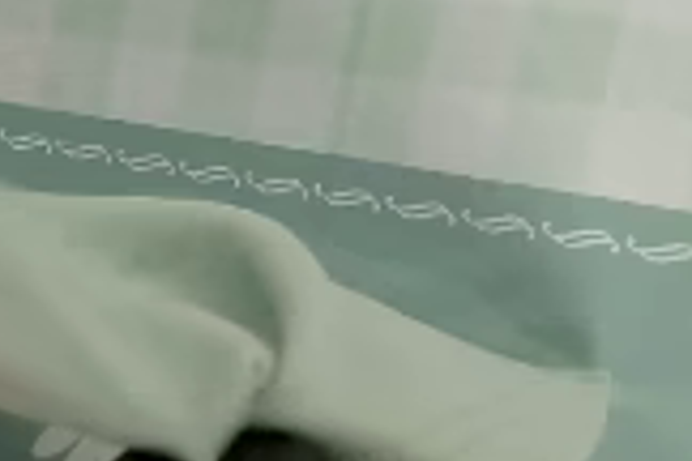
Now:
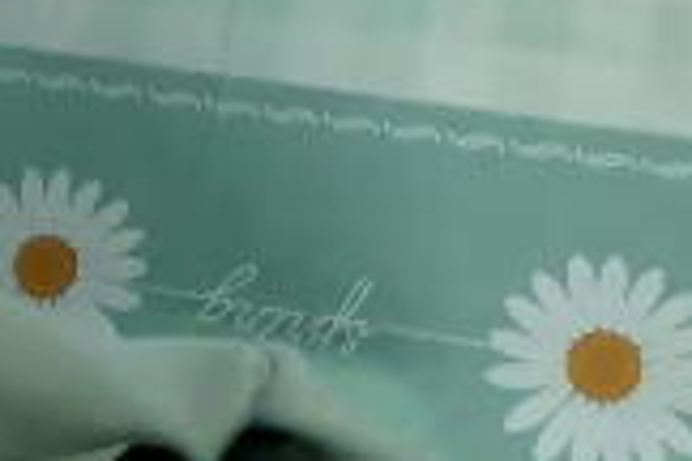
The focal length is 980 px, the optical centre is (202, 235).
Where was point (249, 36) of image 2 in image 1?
[372, 105]
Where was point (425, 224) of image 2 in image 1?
[598, 360]
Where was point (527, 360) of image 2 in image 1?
out of view
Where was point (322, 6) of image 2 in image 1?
[466, 66]
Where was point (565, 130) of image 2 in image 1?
out of view
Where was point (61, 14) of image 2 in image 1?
[147, 79]
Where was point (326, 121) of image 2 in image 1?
[465, 219]
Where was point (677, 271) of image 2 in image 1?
out of view
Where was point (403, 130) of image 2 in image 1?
[572, 233]
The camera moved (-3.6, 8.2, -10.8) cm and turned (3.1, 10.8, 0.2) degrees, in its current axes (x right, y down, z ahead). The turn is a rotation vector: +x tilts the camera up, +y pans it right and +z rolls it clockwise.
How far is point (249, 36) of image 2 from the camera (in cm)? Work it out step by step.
Same point in image 1: (372, 105)
Lens distortion: small
With the camera's turn undone = (372, 105) rotated by (-3.1, -10.8, -0.2) degrees = (185, 160)
Parallax in y = 160 - 36 = 124 px
Pixels from centre = 160 - 235 = -75 px
Depth = (focal length × move down - pixels from centre × move ahead) / parallax = (980 × 8.2 - (-75) × (-10.8)) / 124 = (8036 - 810) / 124 = 7226 / 124 = 58.3 cm
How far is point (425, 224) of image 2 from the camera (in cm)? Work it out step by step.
Same point in image 1: (598, 360)
Lens distortion: small
With the camera's turn undone = (598, 360) rotated by (-3.1, -10.8, -0.2) degrees = (399, 405)
Parallax in y = 405 - 224 = 181 px
Pixels from centre = 405 - 235 = 170 px
Depth = (focal length × move down - pixels from centre × move ahead) / parallax = (980 × 8.2 - 170 × (-10.8)) / 181 = (8036 - (-1836)) / 181 = 9872 / 181 = 54.5 cm
